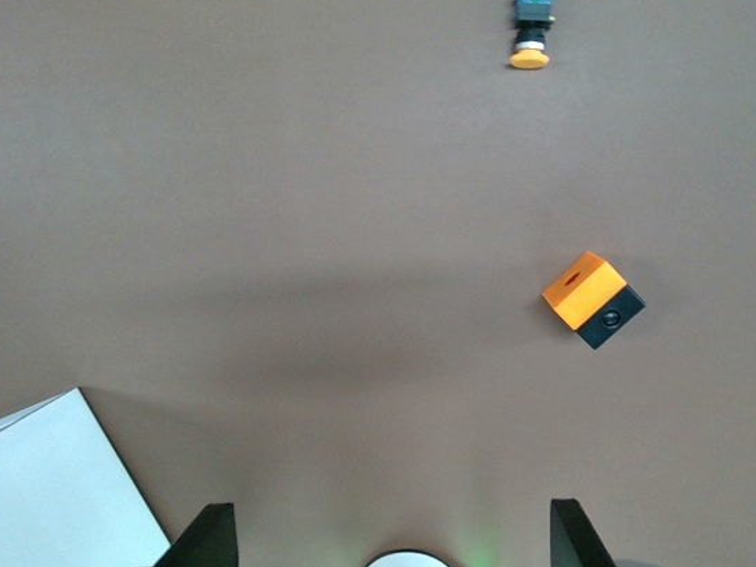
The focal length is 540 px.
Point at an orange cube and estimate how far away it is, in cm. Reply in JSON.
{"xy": [592, 299], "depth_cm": 54.5}
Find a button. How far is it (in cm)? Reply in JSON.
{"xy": [532, 24], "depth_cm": 52.6}
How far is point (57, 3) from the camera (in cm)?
55.4
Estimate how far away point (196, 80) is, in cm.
57.0
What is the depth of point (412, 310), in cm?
62.9
